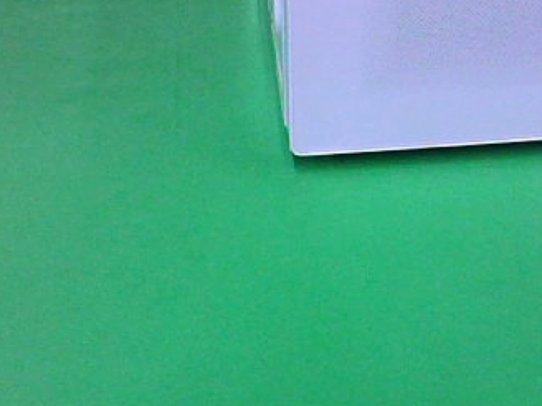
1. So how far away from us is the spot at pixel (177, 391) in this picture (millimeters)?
416 mm
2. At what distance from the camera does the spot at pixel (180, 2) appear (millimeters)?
674 mm
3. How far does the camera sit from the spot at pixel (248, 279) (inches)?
18.3 in
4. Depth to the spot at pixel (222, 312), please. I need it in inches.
17.7 in
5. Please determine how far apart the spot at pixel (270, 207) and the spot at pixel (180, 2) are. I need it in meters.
0.247 m
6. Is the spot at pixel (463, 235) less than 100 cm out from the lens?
Yes
